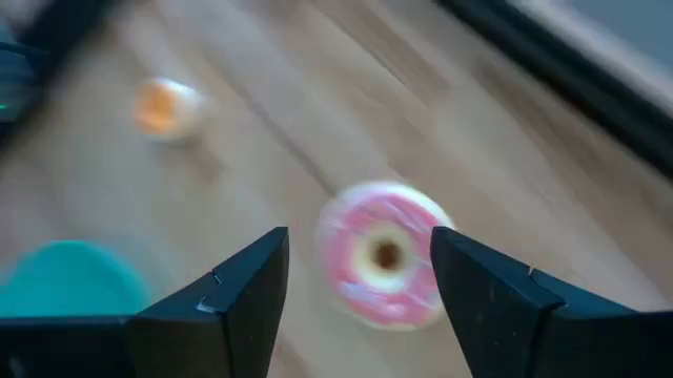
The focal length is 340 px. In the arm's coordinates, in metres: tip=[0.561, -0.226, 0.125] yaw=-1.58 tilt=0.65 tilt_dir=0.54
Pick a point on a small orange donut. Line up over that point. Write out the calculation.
Small orange donut: pixel (163, 107)
Spot straight below the gripper: (414, 248)
Offset right in the picture ≈ -0.203 m
Offset up in the picture ≈ 0.116 m
Picture right, in the arm's axes = (cos(yaw), sin(yaw)) = (cos(-1.58), sin(-1.58)) = (-0.009, -1.000)
Picture up, in the arm's axes = (-sin(yaw), cos(yaw)) = (1.000, -0.009)
Move = offset right * picture right + offset up * picture up = -0.203 * (-0.009, -1.000) + 0.116 * (1.000, -0.009) = (0.118, 0.202) m
New position = tip + move = (0.561, -0.226) + (0.118, 0.202) = (0.679, -0.024) m
Distance to move = sqrt(0.118^2 + 0.202^2) = 0.234 m
Lined up before moving (within 0.02 m)? 0.234 >= 0.02, so no
